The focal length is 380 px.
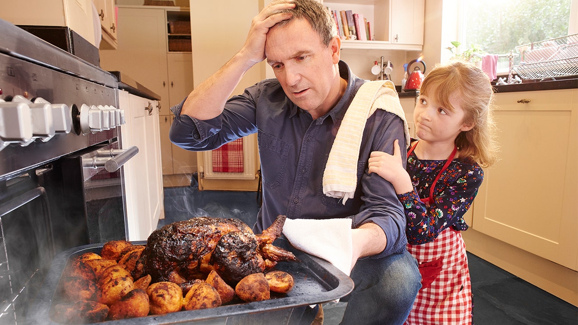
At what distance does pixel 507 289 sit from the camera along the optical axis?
2.10m

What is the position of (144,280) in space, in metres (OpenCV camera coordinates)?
(-0.21, 0.17, 0.55)

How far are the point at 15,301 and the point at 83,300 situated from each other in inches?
5.2

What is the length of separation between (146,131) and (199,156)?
7.12 ft

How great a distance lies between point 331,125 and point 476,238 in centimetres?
187

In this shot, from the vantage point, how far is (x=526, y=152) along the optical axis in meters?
2.10

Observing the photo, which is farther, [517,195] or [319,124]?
[517,195]

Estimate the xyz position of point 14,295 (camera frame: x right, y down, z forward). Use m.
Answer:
(-0.39, 0.19, 0.55)

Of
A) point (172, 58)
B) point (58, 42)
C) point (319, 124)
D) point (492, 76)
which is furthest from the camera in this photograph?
point (172, 58)

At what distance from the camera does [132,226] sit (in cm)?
162

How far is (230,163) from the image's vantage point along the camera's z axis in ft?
14.5

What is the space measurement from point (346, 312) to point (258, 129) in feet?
2.19

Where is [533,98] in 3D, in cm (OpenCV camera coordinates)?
(131, -34, 205)

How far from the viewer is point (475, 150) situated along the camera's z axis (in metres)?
1.47

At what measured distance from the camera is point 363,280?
1.06 m

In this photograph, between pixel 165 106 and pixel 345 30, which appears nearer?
pixel 345 30

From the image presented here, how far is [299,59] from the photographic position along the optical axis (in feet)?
3.52

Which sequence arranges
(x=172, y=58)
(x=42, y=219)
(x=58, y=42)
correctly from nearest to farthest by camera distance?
(x=42, y=219) → (x=58, y=42) → (x=172, y=58)

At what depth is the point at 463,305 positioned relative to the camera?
142cm

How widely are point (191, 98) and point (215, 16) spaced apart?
139 inches

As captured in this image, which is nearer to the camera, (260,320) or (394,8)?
(260,320)

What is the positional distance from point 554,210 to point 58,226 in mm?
2165

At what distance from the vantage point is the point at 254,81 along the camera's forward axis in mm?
4449
